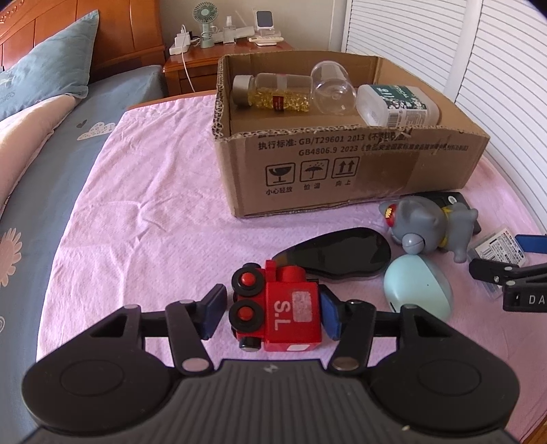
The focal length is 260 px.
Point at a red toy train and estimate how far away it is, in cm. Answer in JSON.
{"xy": [274, 312], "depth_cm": 12.3}
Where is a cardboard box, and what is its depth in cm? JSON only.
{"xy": [282, 162], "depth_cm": 16.2}
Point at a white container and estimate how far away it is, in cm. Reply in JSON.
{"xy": [382, 105], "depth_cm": 22.0}
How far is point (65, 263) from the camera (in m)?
0.175
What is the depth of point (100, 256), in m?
0.180
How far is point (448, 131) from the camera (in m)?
0.155
